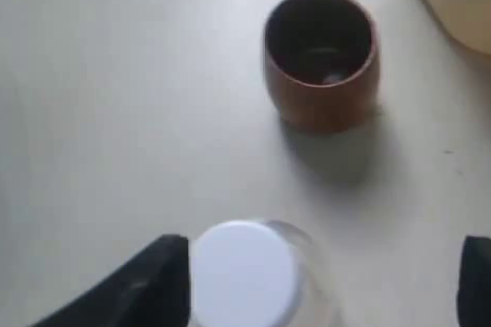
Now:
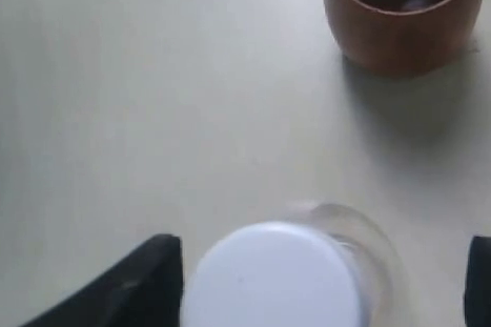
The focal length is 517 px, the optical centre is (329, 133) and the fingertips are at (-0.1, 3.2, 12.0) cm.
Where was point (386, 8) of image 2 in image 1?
[310, 82]
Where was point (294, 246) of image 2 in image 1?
[258, 236]
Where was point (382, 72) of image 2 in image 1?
[310, 130]
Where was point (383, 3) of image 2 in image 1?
[307, 78]
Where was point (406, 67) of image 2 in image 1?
[328, 127]
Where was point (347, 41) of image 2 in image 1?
[283, 107]
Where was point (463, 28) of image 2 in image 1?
[367, 97]
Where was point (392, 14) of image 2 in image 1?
[314, 86]
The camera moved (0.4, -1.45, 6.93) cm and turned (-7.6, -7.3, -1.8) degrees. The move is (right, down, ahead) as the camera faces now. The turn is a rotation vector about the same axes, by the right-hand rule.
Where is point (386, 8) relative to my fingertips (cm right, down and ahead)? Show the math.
Same point in image 1: (310, 82)
Lens distortion: small
With the camera's turn undone = (310, 82) rotated by (7.6, 7.3, 1.8) degrees = (379, 11)
Shift in x = 379 - 386 = -7 px, too small to triangulate
Depth ≈ 27.9 cm
Right of the camera = (x - centre x) × depth / focal length = (386 - 329) × 27.9 / 517 = 3.1 cm
Down from the camera = (y - centre y) × depth / focal length = (8 - 133) × 27.9 / 517 = -6.7 cm
From the fingertips = (right, down, depth) - fingertips = (3.1, -6.7, 27.9) - (-0.1, 3.2, 12.0) = (3.2, -9.9, 15.9) cm
Between the fingers? no
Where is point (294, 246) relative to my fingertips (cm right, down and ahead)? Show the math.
Same point in image 1: (258, 236)
Lens distortion: small
With the camera's turn undone = (258, 236) rotated by (7.6, 7.3, 1.8) degrees = (323, 164)
Shift in y = 164 - 246 = -82 px
Pixels from centre = 164 - 133 = 31 px
Depth = (focal length × move down - pixels from centre × move ahead) / shift = (517 × (-1.45) - 31 × 6.93) / (-82) = (-749.65 - 214.83) / (-82) = -964.48 / (-82) = 11.8 cm
Right of the camera = (x - centre x) × depth / focal length = (294 - 329) × 11.8 / 517 = -0.8 cm
Down from the camera = (y - centre y) × depth / focal length = (246 - 133) × 11.8 / 517 = 2.6 cm
From the fingertips = (right, down, depth) - fingertips = (-0.8, 2.6, 11.8) - (-0.1, 3.2, 12.0) = (-0.7, -0.6, -0.2) cm
Between the fingers? yes
